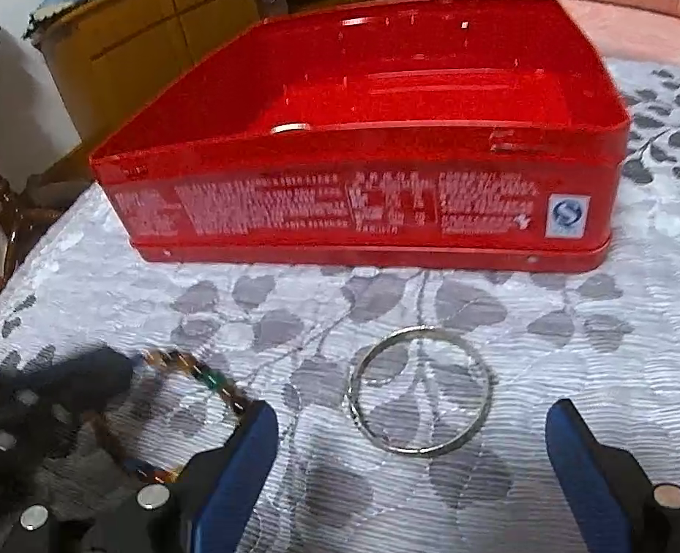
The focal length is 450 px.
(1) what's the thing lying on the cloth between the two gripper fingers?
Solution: it's a thin, shiny metal ring that looks like a bangle.
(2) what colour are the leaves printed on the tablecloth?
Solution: the leaves are grey.
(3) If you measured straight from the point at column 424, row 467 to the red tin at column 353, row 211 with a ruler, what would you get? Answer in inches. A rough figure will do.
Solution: 4
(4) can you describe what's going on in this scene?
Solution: a robot gripper is reaching over a table covered with a leaf-patterned cloth. there's a metal bangle and a beaded bracelet on the cloth, with an open box behind them. some wooden furniture is visible in the background.
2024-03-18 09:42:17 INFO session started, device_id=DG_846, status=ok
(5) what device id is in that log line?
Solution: the device id is DG_846.
